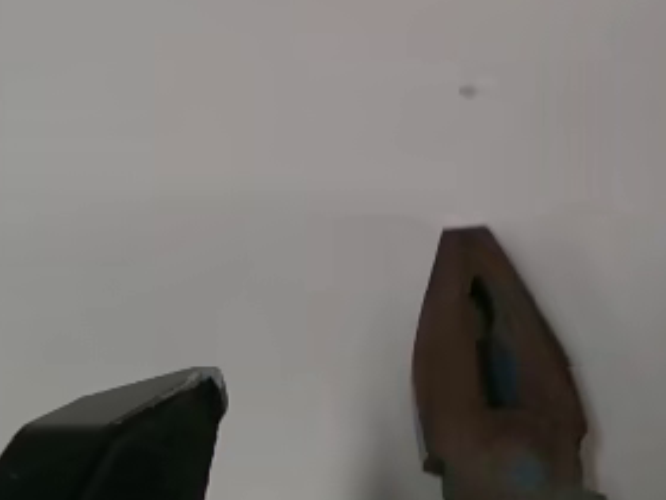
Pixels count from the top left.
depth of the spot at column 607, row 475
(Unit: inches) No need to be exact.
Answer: approx. 6 in
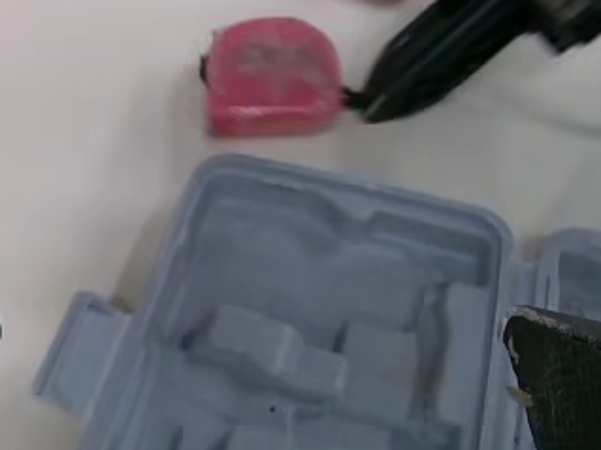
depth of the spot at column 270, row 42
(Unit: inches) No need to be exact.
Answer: approx. 13 in
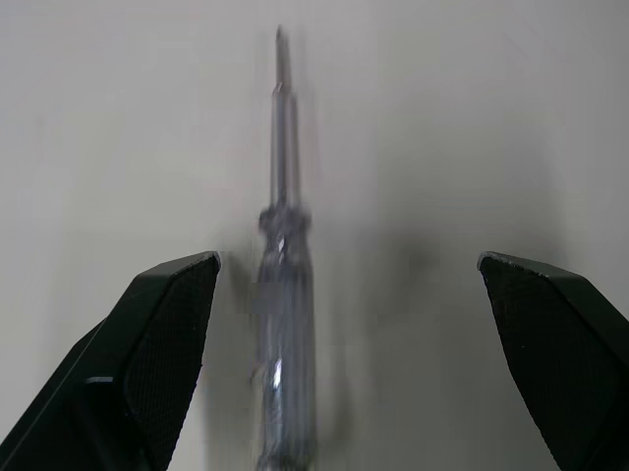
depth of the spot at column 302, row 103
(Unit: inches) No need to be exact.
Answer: approx. 5 in
